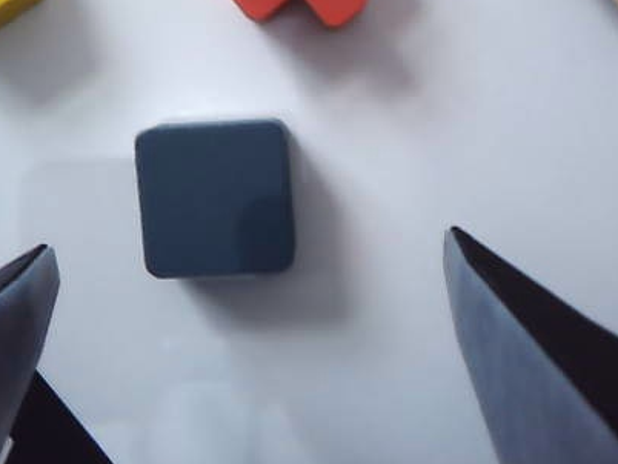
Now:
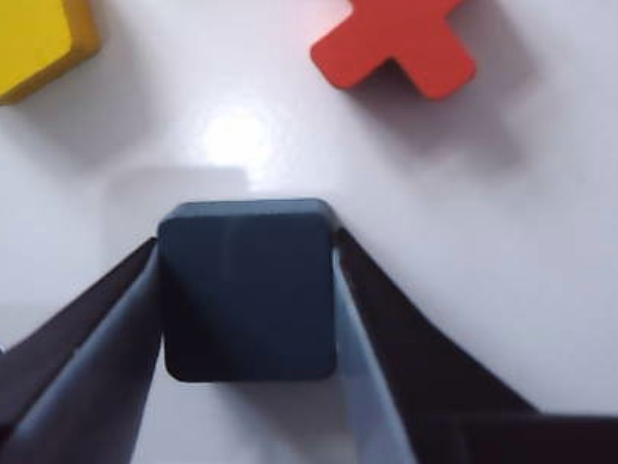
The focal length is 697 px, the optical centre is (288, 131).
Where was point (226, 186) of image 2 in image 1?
[161, 114]
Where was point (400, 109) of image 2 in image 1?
[308, 41]
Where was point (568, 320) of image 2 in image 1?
[454, 216]
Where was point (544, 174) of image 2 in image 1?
[430, 92]
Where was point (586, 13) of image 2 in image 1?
out of view
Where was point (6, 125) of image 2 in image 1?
out of view
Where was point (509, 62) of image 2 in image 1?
out of view
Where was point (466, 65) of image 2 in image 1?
out of view
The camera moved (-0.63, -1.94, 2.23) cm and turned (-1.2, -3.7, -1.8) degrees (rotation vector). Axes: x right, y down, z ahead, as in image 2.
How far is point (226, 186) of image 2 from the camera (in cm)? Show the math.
In image 1: (161, 114)
Lens distortion: small
With the camera's turn undone = (161, 114) rotated by (1.2, 3.7, 1.8) degrees = (208, 96)
Shift in y = 96 − 186 = -90 px
Pixels from centre = 96 − 131 = -35 px
Depth = (focal length × move down − pixels from centre × move ahead) ÷ shift = (697 × (-1.94) − (-35) × 2.23) ÷ (-90) = (-1352.18 − (-78.05)) ÷ (-90) = -1274.13 ÷ (-90) = 14.2 cm
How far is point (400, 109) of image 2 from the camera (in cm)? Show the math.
In image 1: (308, 41)
Lens distortion: small
With the camera's turn undone = (308, 41) rotated by (1.2, 3.7, 1.8) degrees = (356, 27)
Shift in y = 27 − 109 = -82 px
Pixels from centre = 27 − 131 = -104 px
Depth = (focal length × move down − pixels from centre × move ahead) ÷ shift = (697 × (-1.94) − (-104) × 2.23) ÷ (-82) = (-1352.18 − (-231.92)) ÷ (-82) = -1120.26 ÷ (-82) = 13.7 cm
